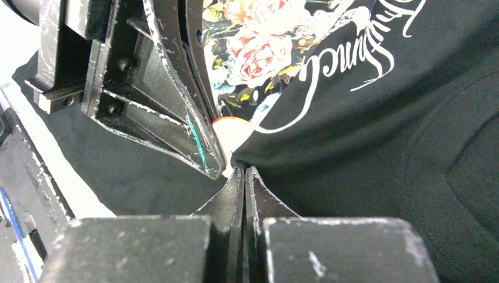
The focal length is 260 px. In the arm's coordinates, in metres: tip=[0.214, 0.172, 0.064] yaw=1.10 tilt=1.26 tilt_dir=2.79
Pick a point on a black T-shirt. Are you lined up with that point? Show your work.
Black T-shirt: pixel (373, 144)
Where the gripper would land if lowered straight down: (269, 186)
Offset right in the image ≈ 0.076 m
Offset up in the image ≈ 0.023 m
Image right, in the arm's axes = (cos(yaw), sin(yaw)) = (cos(1.10), sin(1.10)) = (0.454, 0.891)
Image up, in the arm's axes = (-sin(yaw), cos(yaw)) = (-0.891, 0.454)
Move = offset right * image right + offset up * image up = 0.076 * (0.454, 0.891) + 0.023 * (-0.891, 0.454) = (0.014, 0.078) m
Target = tip + move = (0.214, 0.172) + (0.014, 0.078) = (0.228, 0.250) m
Length of the move = sqrt(0.014^2 + 0.078^2) = 0.079 m
Lined up (within 0.02 m)? 0.079 >= 0.02, so no
